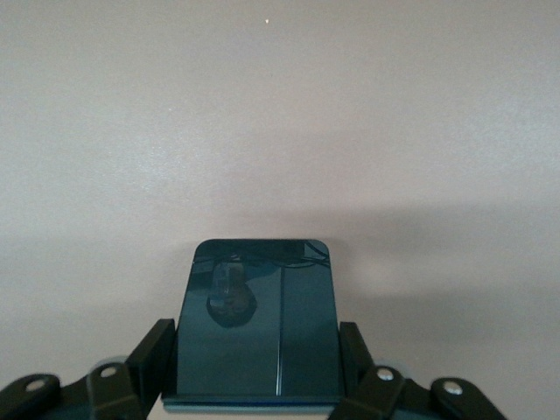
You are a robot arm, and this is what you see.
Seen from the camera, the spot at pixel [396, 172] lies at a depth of 209 millimetres.
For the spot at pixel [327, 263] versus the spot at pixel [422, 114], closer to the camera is the spot at pixel [327, 263].
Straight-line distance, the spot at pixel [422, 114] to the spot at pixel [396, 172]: 39 millimetres.
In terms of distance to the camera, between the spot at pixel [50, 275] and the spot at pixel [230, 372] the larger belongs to the spot at pixel [50, 275].
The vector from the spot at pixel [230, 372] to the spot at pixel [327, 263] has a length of 66 millimetres.
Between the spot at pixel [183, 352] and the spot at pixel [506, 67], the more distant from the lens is the spot at pixel [506, 67].
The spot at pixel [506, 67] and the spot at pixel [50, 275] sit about 315 millimetres from each other.
